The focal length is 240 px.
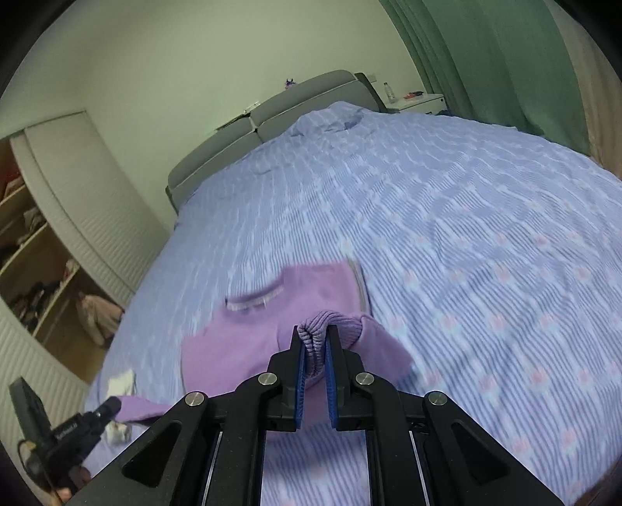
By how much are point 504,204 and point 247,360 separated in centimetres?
44.3

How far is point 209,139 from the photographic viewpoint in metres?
1.518

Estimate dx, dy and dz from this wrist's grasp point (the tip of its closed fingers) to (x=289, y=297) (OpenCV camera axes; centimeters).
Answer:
(-3.7, 0.7, 22.4)

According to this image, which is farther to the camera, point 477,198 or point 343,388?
point 477,198

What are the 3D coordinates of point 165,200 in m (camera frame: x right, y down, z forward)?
(-1.400, -0.633, 1.874)

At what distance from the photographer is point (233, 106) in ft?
5.002

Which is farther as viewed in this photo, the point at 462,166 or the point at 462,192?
the point at 462,166

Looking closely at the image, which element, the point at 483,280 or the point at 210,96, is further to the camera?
the point at 210,96

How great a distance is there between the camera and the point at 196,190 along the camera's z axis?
1.520 meters

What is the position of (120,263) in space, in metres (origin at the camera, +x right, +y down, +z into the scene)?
(-1.459, -0.032, 1.368)

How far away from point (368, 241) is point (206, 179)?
5.265 feet

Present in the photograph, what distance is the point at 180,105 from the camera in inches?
55.66

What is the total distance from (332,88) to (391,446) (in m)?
1.870

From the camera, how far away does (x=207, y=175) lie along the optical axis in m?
1.557

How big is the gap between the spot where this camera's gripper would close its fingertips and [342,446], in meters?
0.150

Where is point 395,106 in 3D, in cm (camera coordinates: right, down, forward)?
(64.2, -127.3, 148.8)

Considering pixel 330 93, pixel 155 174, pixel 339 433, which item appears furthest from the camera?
pixel 155 174

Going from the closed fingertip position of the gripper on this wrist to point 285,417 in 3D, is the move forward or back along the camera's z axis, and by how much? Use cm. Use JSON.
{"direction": "back", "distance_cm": 6.7}

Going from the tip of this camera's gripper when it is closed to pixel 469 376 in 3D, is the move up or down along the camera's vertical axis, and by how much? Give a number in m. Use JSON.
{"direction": "down", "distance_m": 0.070}

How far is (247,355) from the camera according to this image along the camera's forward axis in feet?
0.981

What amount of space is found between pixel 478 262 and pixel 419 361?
0.477 feet

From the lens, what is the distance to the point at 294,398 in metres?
0.070

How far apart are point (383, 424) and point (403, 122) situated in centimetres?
97.6

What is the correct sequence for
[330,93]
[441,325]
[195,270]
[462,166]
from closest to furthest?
[441,325] → [462,166] → [195,270] → [330,93]

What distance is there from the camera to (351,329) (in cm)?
13.0

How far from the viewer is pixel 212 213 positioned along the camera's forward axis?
1.048 metres

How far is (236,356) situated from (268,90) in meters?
1.954
